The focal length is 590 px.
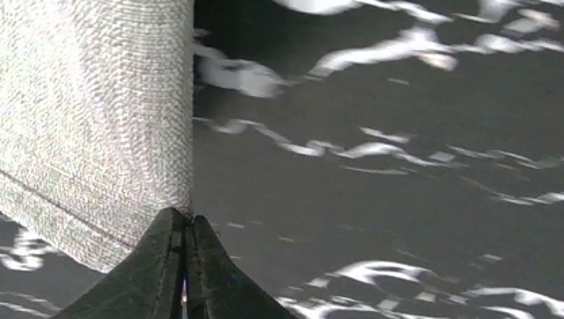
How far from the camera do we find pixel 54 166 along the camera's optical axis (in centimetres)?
18.3

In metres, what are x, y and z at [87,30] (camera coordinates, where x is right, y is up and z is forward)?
(-0.051, 0.034, 0.146)

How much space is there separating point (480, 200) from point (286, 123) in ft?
0.202

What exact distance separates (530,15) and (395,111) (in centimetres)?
3.9

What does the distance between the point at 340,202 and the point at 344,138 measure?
2.5cm

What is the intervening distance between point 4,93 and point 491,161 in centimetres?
14.3

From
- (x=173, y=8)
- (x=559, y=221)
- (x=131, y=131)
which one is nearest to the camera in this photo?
(x=173, y=8)

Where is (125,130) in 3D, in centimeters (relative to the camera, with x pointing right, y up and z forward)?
(-4.5, 0.8, 16.2)

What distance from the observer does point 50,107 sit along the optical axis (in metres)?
0.169

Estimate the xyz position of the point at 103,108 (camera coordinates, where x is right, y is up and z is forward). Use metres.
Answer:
(-0.051, 0.014, 0.161)

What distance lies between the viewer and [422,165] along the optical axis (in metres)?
0.174

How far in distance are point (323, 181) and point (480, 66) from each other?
56 millimetres

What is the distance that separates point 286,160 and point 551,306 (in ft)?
0.340

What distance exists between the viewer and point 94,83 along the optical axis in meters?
0.157

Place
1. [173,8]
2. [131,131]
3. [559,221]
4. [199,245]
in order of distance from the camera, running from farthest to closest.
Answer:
1. [559,221]
2. [131,131]
3. [173,8]
4. [199,245]

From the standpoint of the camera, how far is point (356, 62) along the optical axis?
0.505 ft

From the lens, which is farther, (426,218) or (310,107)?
(426,218)

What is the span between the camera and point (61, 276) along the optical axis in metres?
0.237

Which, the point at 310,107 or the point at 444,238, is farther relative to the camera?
the point at 444,238

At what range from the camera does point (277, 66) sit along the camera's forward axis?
0.157m

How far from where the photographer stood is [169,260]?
0.344 feet

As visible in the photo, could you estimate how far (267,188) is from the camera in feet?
0.615

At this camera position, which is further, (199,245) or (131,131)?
(131,131)
